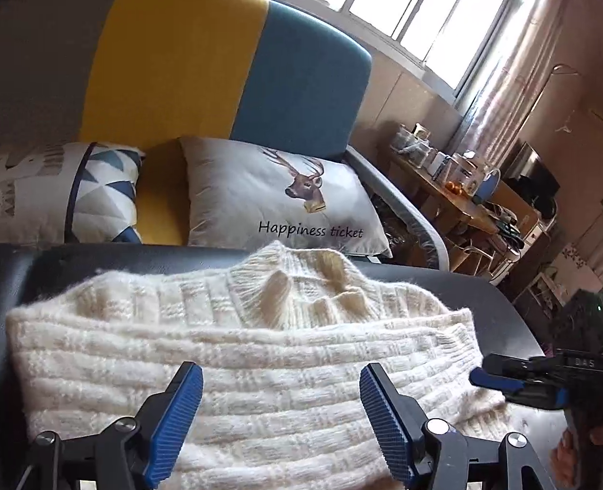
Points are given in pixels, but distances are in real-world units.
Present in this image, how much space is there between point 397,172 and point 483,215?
1.567ft

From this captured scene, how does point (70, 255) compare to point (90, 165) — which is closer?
point (70, 255)

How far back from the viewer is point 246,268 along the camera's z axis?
0.248 metres

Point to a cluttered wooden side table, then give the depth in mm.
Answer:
(457, 190), 1202 mm

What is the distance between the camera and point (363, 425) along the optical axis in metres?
0.159

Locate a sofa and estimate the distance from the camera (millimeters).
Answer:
[166,62], 534 millimeters

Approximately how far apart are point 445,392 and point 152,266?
0.286m

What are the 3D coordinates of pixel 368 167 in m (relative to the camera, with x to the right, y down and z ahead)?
(0.202, -0.235, 0.850)

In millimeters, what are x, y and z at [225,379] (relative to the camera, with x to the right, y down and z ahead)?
(-41, 73, 144)

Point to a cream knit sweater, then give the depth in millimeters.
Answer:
(261, 373), 158 millimeters

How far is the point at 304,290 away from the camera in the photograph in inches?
10.73

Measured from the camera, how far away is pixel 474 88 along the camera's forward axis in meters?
1.274

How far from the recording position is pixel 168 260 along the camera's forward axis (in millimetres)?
244

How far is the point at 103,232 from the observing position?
39.2 cm

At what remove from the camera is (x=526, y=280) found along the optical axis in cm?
206.1

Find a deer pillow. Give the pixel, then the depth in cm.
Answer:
[280, 200], 61.1 cm

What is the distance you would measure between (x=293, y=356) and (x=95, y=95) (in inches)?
27.33

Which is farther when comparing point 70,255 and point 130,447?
point 70,255

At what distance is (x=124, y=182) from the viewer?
1.566 ft

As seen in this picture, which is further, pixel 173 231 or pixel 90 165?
pixel 173 231

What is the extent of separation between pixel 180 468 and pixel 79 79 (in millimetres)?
747

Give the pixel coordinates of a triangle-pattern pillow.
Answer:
[26,190]
